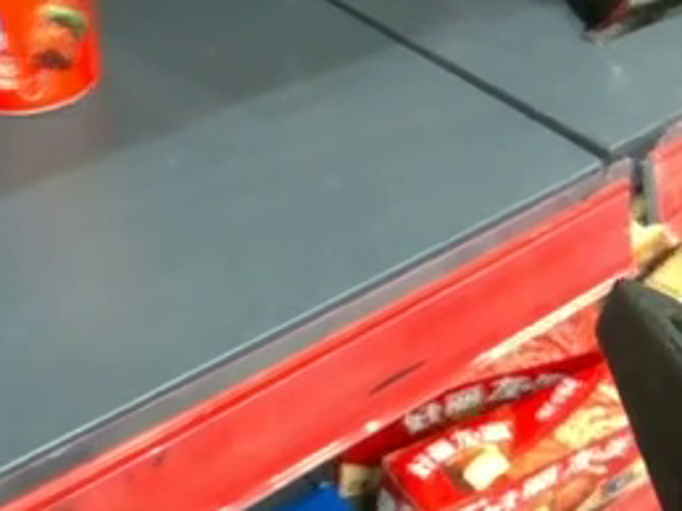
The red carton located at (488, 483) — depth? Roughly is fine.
0.62 m
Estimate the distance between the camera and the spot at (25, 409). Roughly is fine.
0.24 m
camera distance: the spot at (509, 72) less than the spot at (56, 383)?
No
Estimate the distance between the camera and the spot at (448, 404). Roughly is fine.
0.66 m
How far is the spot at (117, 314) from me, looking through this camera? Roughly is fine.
0.28 m
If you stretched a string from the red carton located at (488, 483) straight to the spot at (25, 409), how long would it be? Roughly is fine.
0.44 m
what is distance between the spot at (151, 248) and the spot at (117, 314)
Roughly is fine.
0.04 m
